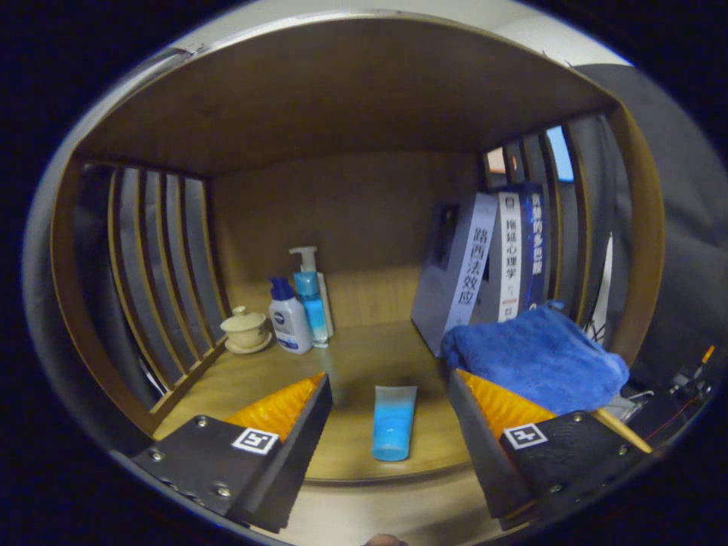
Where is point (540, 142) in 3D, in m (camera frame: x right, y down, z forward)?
(0.233, -0.213, 0.230)

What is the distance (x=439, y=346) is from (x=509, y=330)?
3.96 inches

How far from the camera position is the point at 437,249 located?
380 millimetres

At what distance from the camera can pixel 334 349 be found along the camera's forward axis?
381 mm

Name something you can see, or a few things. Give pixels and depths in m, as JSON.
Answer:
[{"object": "blue cap", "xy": [281, 290], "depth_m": 0.360}, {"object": "folded blue towel", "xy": [538, 356], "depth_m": 0.187}, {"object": "wooden countertop", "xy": [356, 356], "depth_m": 0.355}, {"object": "pump bottle", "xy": [311, 297], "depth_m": 0.384}, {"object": "small lidded cup", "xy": [246, 331], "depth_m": 0.364}, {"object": "light blue tube", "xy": [393, 422], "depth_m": 0.181}]

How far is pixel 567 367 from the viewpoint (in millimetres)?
156

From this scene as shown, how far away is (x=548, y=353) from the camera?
0.188m

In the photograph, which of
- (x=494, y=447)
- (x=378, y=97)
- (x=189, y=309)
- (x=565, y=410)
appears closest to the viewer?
(x=494, y=447)

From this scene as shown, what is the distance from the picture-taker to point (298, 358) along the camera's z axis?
1.194 feet

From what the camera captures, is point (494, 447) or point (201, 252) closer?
point (494, 447)

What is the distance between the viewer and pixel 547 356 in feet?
0.600

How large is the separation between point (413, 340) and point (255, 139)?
0.429 meters

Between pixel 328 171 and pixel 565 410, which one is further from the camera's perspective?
pixel 328 171

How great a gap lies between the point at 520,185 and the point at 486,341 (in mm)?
239

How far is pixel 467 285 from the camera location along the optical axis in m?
0.290

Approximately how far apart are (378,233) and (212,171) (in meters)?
0.344

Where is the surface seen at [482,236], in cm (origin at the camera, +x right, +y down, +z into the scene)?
(14.5, -5.3, 28.0)

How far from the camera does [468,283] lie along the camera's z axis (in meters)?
0.289
